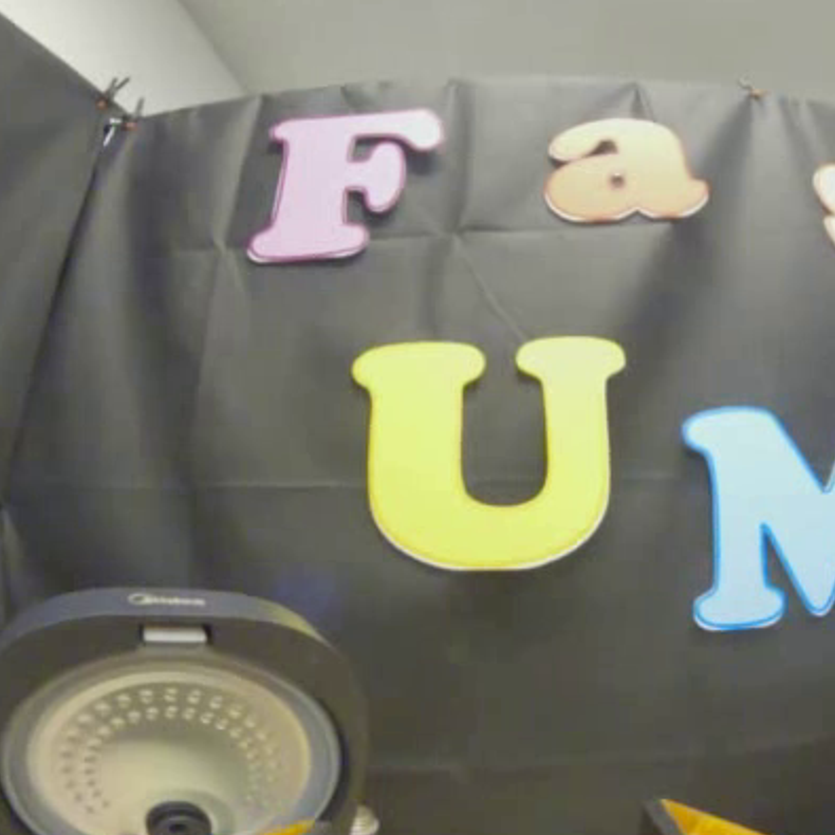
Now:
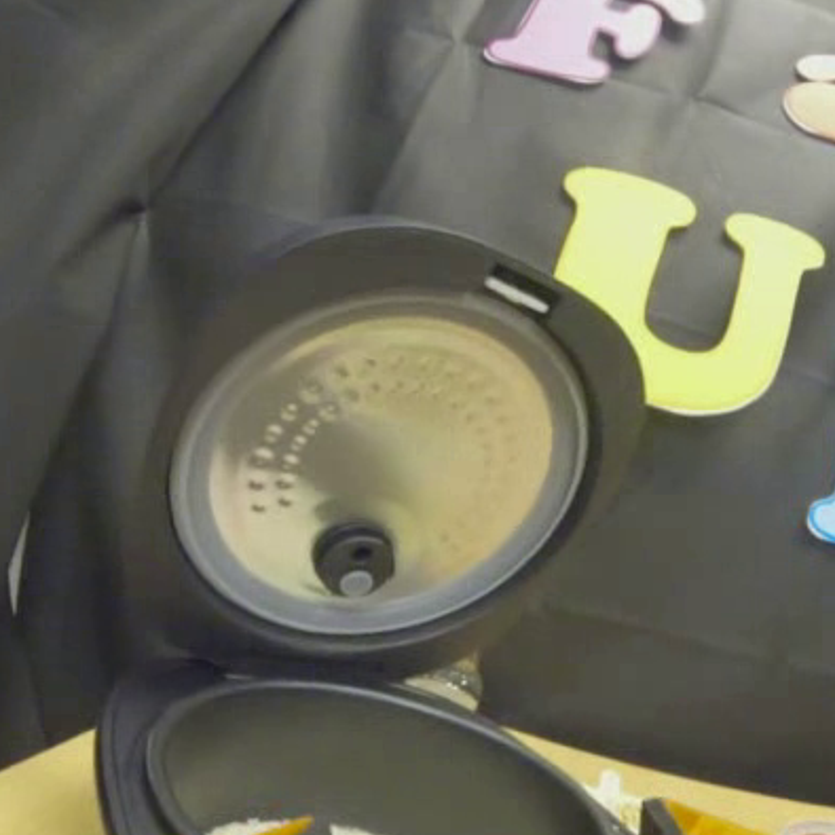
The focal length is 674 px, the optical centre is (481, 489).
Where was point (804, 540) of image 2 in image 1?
[700, 636]
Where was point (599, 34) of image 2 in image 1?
[349, 194]
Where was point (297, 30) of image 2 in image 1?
[78, 277]
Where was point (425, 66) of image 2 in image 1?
[199, 285]
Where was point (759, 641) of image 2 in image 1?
[692, 742]
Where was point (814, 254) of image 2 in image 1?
[613, 356]
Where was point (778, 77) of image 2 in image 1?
[535, 171]
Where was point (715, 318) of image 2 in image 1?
[535, 459]
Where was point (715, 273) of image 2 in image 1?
[524, 412]
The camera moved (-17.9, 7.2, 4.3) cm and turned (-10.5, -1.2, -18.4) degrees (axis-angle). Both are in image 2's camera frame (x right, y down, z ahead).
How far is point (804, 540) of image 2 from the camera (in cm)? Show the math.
In image 1: (700, 636)
Lens distortion: too large to triangulate
Depth by eye ≈ 80.7 cm
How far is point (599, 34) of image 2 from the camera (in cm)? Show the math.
In image 1: (349, 194)
Lens distortion: too large to triangulate
Depth by eye ≈ 85.3 cm
